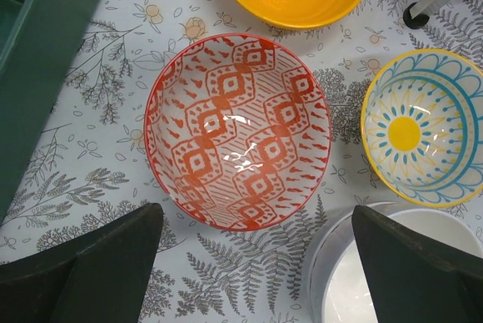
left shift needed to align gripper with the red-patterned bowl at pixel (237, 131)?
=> Yes.
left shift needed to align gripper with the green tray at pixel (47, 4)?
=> Yes.
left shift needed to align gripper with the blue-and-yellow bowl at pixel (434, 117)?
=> No.
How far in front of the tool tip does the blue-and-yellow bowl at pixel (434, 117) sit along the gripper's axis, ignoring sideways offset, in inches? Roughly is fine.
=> Close to 6in.
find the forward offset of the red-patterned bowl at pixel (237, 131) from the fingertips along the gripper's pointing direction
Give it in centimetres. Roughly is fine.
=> Something like 10cm.
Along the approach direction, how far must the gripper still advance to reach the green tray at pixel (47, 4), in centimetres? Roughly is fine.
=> 13cm in the pointing direction.
